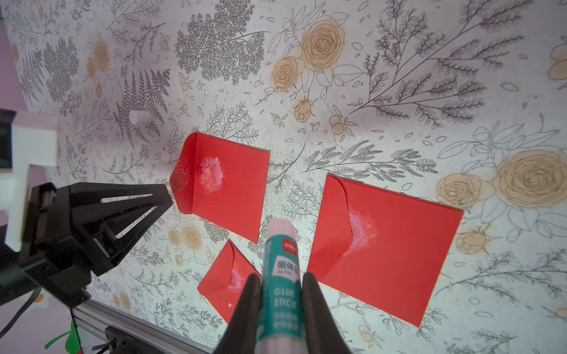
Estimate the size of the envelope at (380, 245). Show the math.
Real span ≈ 10.8 cm
Opposite edges: (365, 302), (395, 193)
Apparent span = √((395 − 365)² + (302 − 193)²) = 113 px
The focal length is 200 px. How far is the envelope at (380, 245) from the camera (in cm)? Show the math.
Distance = focal length × real span / apparent span = 200 × 10.8 / 113 = 19.1 cm
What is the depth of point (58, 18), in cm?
35.4
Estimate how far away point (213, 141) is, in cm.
24.9
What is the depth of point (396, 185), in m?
0.172
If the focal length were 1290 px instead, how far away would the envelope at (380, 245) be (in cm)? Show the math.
Distance = focal length × real span / apparent span = 1290 × 10.8 / 113 = 123.3 cm
